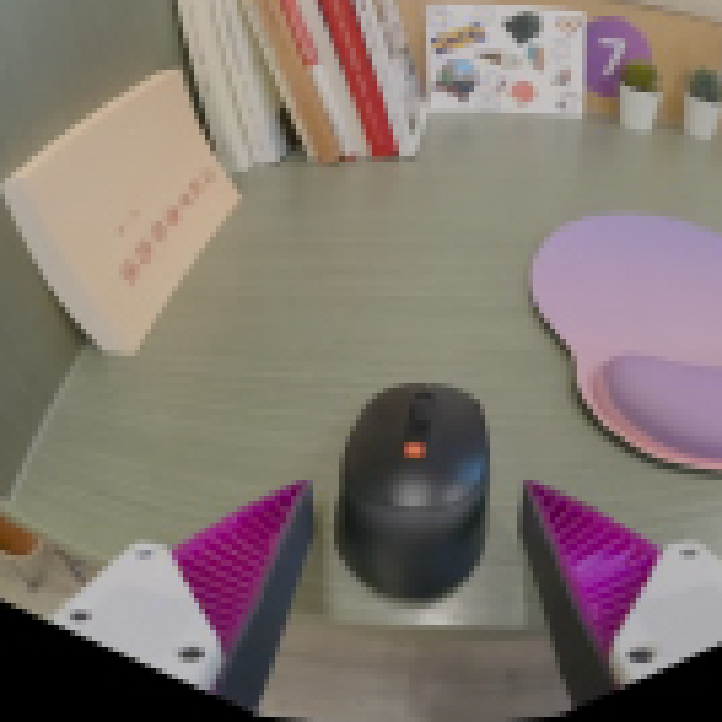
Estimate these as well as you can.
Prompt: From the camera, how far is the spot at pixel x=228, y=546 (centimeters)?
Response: 11.7 cm

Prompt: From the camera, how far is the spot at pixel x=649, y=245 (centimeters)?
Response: 31.5 cm

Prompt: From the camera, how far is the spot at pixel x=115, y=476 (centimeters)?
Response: 24.5 cm

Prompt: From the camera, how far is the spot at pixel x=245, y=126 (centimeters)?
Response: 46.1 cm

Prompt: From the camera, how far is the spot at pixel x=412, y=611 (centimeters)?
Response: 18.4 cm

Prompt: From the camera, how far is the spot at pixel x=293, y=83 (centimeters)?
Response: 41.2 cm

